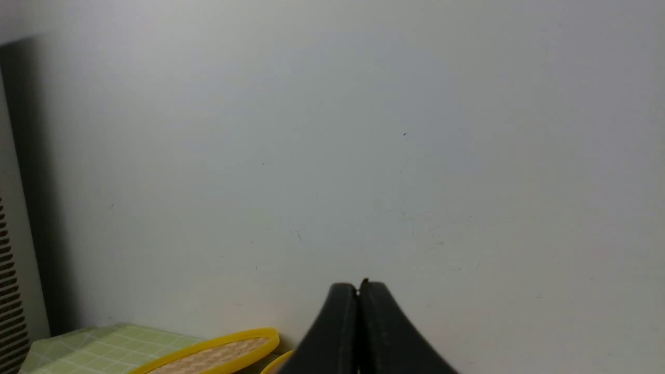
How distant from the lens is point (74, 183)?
1.004 m

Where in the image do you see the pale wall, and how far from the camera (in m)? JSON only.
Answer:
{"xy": [363, 130], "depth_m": 0.672}

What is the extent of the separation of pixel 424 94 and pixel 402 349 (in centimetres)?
56.4

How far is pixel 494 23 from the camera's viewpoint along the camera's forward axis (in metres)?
0.558

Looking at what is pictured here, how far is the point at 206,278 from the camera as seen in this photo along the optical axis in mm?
901

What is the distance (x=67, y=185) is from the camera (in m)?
1.017

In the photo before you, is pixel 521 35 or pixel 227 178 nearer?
pixel 521 35

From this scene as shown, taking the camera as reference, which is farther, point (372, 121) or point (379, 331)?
point (372, 121)

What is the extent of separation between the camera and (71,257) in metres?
1.073

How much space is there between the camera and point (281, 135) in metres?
0.740

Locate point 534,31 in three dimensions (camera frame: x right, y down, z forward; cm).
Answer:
(23.1, -17.7, 54.0)

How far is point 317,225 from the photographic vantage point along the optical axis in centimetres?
75.1

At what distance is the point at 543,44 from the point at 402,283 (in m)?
0.375

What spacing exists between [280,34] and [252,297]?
0.461 metres

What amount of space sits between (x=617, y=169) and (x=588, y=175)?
1.19 inches

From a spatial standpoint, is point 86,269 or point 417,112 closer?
point 417,112

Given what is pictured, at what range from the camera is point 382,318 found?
0.310 ft

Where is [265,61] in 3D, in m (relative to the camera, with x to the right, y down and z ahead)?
(-0.101, -0.189, 0.721)
